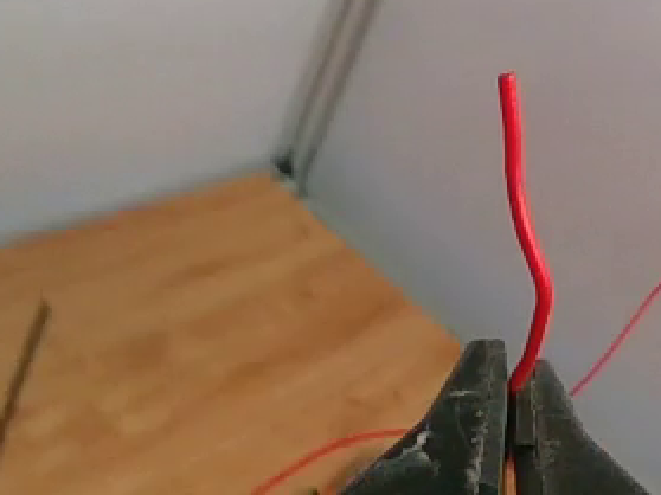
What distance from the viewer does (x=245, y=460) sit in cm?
66.6

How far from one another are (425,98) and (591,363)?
296 mm

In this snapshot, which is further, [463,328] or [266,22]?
[463,328]

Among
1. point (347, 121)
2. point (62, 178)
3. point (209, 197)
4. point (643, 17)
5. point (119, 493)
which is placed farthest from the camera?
point (347, 121)

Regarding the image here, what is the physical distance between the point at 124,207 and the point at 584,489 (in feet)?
2.592

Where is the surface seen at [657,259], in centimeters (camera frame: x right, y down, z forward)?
(28.1, 1.0, 76.7)

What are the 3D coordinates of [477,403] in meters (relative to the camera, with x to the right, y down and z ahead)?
(0.018, 0.020, 0.115)

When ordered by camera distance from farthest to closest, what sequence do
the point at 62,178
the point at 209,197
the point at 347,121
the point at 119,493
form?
the point at 347,121, the point at 209,197, the point at 62,178, the point at 119,493

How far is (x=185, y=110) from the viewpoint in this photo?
84.3 cm

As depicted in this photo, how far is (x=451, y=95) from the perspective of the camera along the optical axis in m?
0.863

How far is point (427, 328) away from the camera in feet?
2.751

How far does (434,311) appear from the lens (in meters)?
0.945

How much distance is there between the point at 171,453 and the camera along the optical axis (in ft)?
2.136

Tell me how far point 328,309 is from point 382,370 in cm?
7.7

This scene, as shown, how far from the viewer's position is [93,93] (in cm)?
75.7

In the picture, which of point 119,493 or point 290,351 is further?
point 290,351

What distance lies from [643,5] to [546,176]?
176mm

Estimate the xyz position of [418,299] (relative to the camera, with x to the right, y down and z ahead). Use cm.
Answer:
(9.2, 5.4, 95.5)

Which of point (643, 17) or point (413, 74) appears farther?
point (413, 74)

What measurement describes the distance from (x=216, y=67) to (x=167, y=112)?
0.190ft

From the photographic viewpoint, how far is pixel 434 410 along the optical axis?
0.381 feet

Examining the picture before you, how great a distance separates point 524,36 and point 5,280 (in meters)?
0.457

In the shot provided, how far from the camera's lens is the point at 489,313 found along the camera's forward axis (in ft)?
2.959
